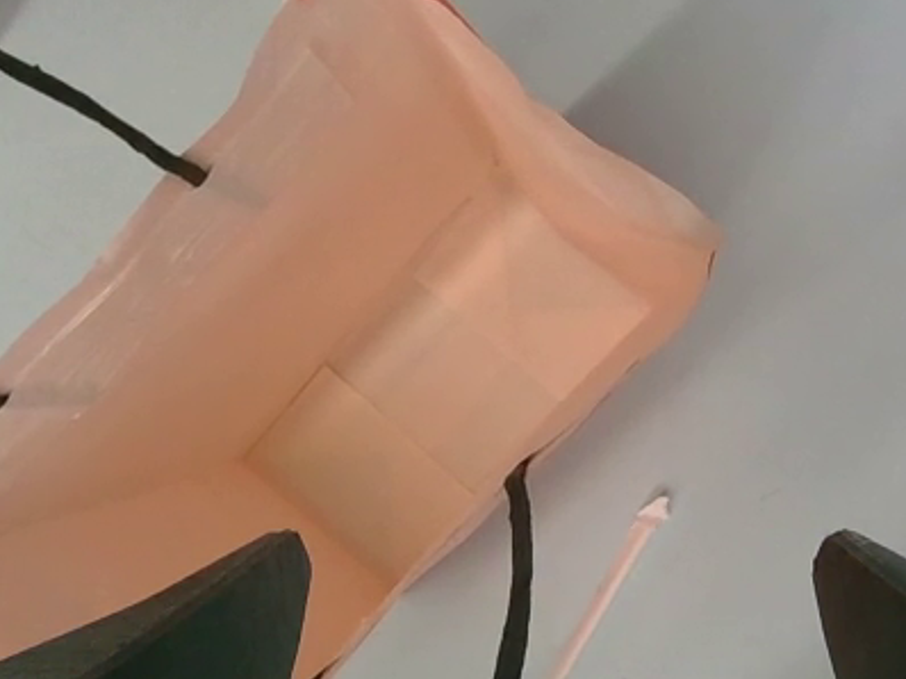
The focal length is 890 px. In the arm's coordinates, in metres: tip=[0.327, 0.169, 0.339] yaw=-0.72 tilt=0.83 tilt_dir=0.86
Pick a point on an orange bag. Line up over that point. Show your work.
Orange bag: at (142, 454)
Where the gripper would land: (573, 437)
Error right in the picture ≈ -0.156 m
Error up in the picture ≈ 0.002 m
Picture right, in the arm's axes = (cos(yaw), sin(yaw)) = (cos(-0.72), sin(-0.72)) = (0.752, -0.659)
Picture up, in the arm's axes = (-sin(yaw), cos(yaw)) = (0.659, 0.752)
Move = error right × picture right + error up × picture up = -0.156 × (0.752, -0.659) + 0.002 × (0.659, 0.752) = (-0.116, 0.104) m
Goal = tip + move = (0.327, 0.169) + (-0.116, 0.104) = (0.211, 0.273) m
Distance to move = √((-0.116)² + 0.104²) = 0.156 m
Lined up already (within 0.02 m)? 0.156 ≥ 0.02, so no
